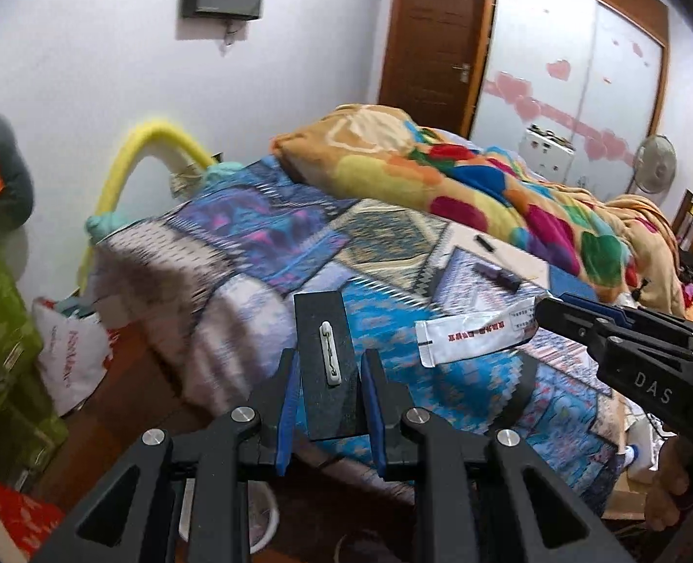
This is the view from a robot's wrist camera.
Which has the lower depth value, the heaped blanket seen at [468, 179] or the black card seen at [326, 359]?
the black card
Is the bed seen at [244, 281] farther from the camera than the spot at [300, 106]?
no
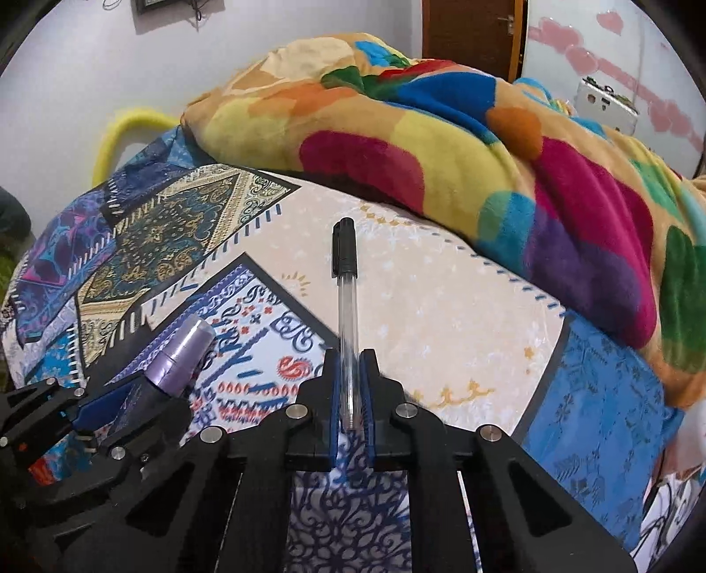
Which has the lower depth value, the spot at [390, 154] or the pen seen at [346, 309]?
the pen seen at [346, 309]
Is the spot at [276, 144] farther from the camera than the spot at [119, 375]?
yes
